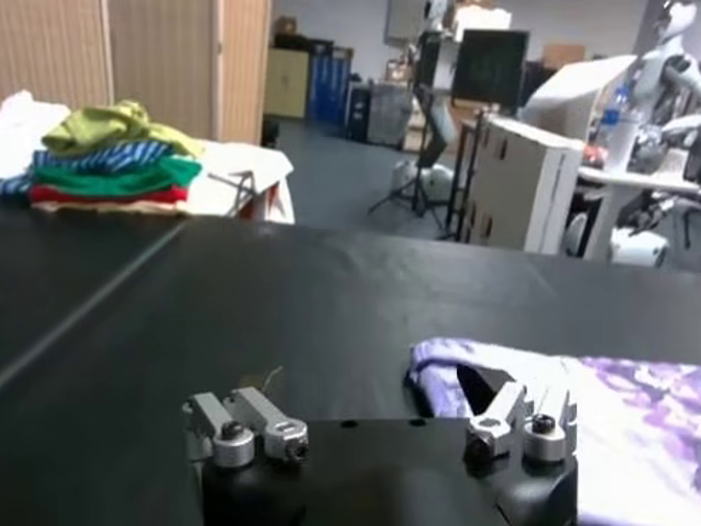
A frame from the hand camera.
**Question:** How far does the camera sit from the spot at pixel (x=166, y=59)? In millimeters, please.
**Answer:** ~2085mm

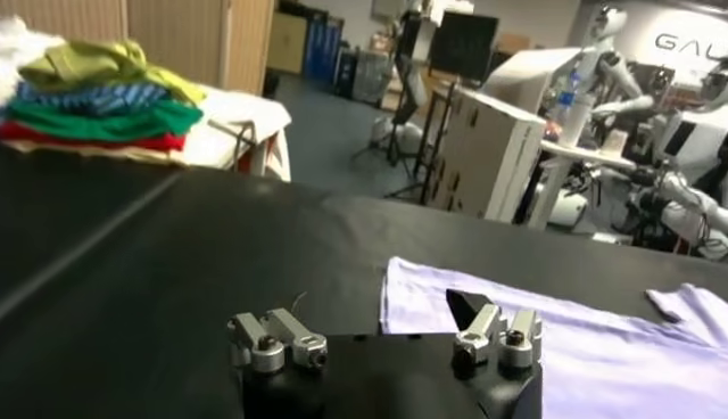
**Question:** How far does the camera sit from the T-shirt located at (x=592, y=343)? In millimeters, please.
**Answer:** ~370mm

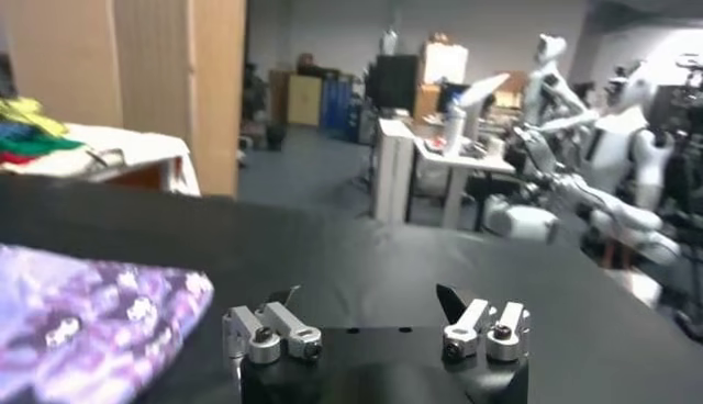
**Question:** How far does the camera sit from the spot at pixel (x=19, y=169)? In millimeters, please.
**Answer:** ~816mm

